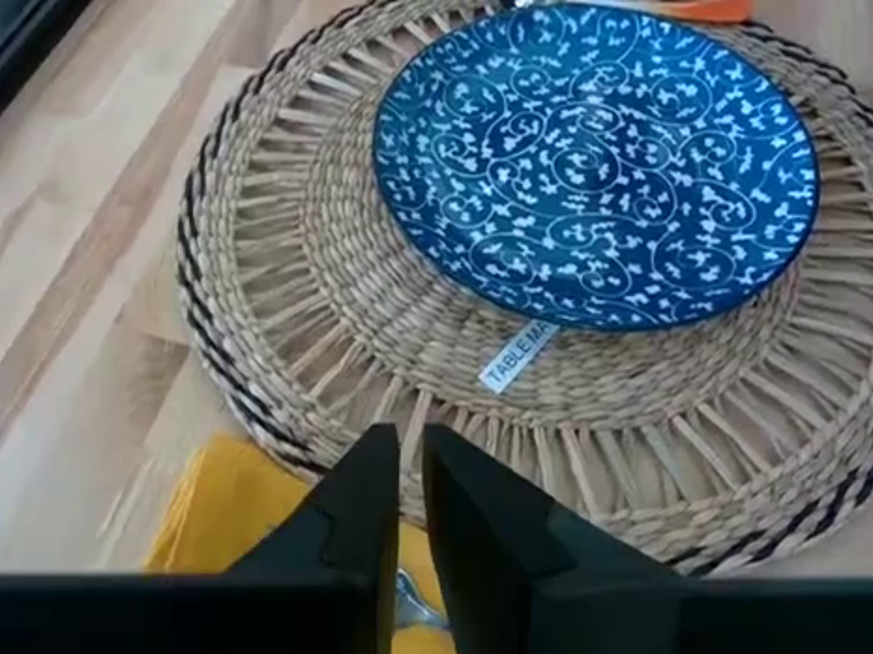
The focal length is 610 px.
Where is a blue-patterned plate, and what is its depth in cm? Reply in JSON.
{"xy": [598, 156], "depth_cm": 31.0}
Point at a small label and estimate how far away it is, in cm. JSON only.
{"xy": [523, 347], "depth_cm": 27.3}
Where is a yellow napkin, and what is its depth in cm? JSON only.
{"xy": [235, 497], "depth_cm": 22.8}
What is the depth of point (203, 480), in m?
0.225
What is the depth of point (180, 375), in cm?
28.7
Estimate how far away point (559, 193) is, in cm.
30.2
